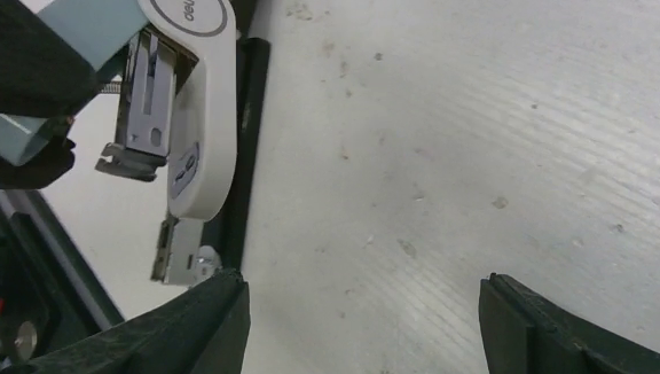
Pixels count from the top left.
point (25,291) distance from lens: 41.1 cm.
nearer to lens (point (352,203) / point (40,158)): Point (40,158).
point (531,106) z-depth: 18.9 cm.
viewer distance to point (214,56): 12.9 cm.
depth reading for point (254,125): 28.2 cm.
